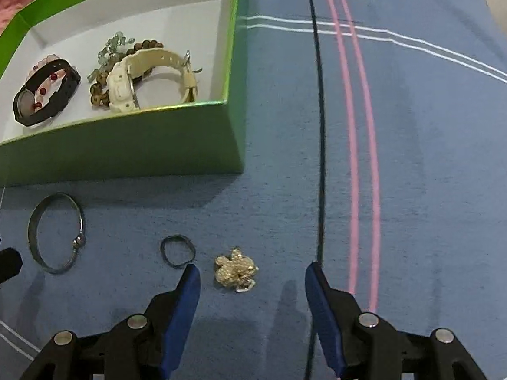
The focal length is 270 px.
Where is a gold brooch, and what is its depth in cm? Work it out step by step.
Position in the image: (235, 269)
Edge pixels: (218, 256), (253, 287)
Apparent size = sqrt((253 - 218)**2 + (287 - 256)**2) = 47 px
Real size ~ 2.7 cm
Depth = focal length * real size / apparent size = 270 * 2.7 / 47 = 15.5 cm
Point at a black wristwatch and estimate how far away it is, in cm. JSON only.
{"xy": [35, 114], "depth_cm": 17.1}
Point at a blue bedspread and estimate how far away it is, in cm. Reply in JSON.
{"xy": [450, 224], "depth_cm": 14.8}
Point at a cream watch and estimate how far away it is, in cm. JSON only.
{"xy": [127, 69], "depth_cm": 15.5}
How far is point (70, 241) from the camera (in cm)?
16.0
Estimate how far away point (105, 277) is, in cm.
15.3
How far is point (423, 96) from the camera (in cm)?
17.4
